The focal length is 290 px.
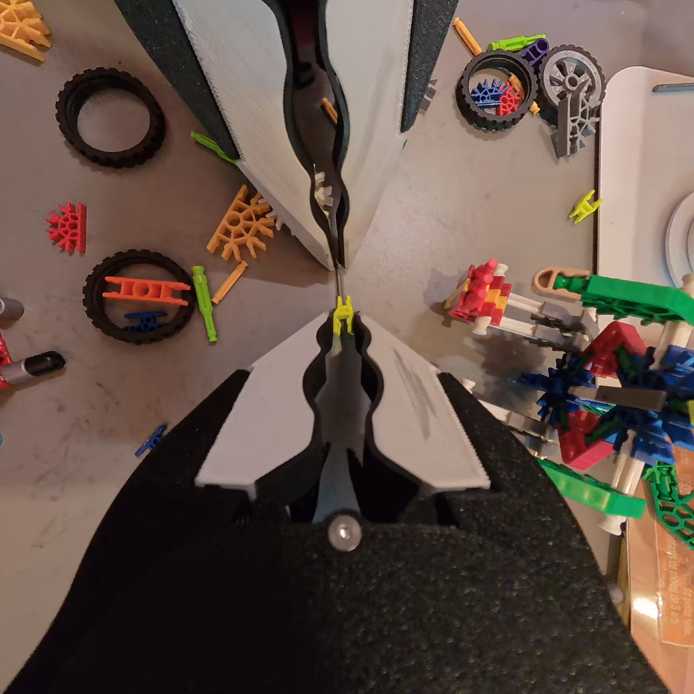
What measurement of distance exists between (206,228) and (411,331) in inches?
4.71

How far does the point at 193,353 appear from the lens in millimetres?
145

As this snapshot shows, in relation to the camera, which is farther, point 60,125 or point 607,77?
point 607,77

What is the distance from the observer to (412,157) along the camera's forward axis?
0.164m

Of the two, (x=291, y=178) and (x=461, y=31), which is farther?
(x=461, y=31)

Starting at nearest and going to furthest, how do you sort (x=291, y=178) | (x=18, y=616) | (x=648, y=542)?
1. (x=291, y=178)
2. (x=18, y=616)
3. (x=648, y=542)

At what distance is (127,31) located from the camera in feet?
0.478

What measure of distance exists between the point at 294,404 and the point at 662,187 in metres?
0.261

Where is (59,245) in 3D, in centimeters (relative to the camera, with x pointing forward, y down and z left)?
(13.5, -4.7, 13.3)

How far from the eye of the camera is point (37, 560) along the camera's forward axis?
0.131m

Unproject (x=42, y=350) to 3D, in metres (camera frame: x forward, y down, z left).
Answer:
(0.135, 0.002, 0.141)

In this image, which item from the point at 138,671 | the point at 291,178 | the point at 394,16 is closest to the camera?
the point at 138,671

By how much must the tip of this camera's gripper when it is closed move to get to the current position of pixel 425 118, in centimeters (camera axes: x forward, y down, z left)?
(1.4, -11.6, -4.5)

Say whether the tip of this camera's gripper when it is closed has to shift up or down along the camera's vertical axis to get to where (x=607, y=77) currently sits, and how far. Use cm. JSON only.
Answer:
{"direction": "up", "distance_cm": 15.5}

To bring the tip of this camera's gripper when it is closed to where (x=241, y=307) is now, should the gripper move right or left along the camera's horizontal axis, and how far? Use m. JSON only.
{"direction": "left", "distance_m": 0.055}

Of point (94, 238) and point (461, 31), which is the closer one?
point (94, 238)

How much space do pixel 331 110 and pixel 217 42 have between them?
3.58 inches

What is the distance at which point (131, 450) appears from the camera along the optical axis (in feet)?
0.455

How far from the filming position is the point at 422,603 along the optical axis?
0.043 metres

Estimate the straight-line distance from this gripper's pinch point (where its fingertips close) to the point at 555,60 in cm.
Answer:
19.7

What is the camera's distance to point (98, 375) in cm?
13.8

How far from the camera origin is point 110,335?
0.458ft

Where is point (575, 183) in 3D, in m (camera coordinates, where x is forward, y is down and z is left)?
(0.178, -0.100, -0.140)

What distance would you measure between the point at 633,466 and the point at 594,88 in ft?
0.717

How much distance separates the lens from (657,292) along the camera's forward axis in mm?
87

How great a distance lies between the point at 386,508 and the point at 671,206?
252 millimetres
